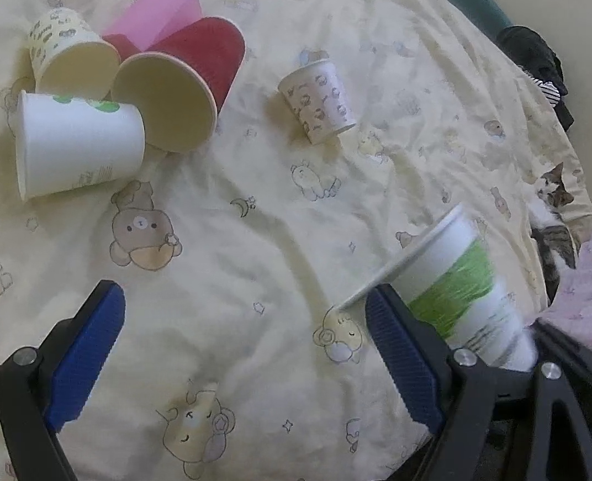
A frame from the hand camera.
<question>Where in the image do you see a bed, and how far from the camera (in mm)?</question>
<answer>column 242, row 227, 266 millimetres</answer>
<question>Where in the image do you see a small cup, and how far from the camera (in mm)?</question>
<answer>column 318, row 101, 309 millimetres</answer>
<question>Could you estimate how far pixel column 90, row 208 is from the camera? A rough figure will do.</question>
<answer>I'd say 201 millimetres.</answer>
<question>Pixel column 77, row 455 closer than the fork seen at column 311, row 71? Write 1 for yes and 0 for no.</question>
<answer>This image doesn't seem to have a fork in it.</answer>
